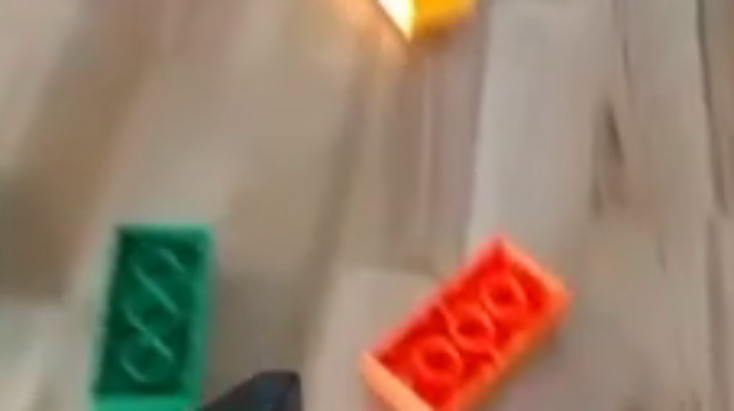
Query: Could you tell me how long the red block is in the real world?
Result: roughly 2.8 inches
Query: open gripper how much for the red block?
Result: roughly 1.5 inches
